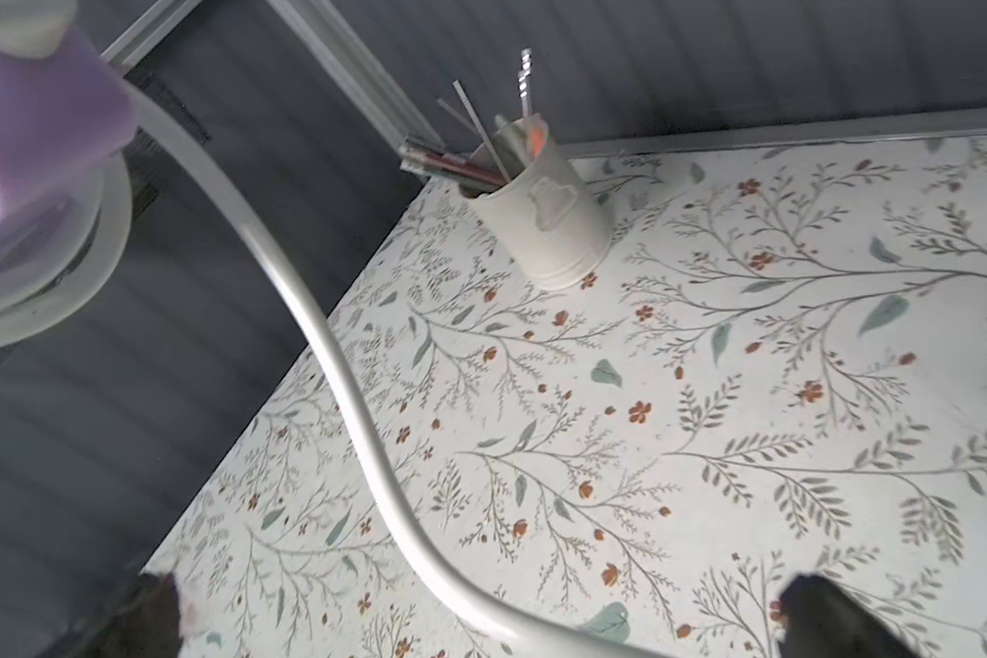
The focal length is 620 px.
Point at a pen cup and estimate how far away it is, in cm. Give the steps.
Position in the image: (545, 216)
Endpoints: (499, 241), (578, 177)
Apparent size = √((578 - 499)² + (241 - 177)²) = 102 px
Actual size ≈ 8.2 cm
Depth = focal length · actual size / apparent size = 620 · 8.2 / 102 = 49.8 cm
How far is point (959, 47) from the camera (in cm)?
40.7
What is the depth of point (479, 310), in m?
0.618
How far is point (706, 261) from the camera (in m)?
0.469
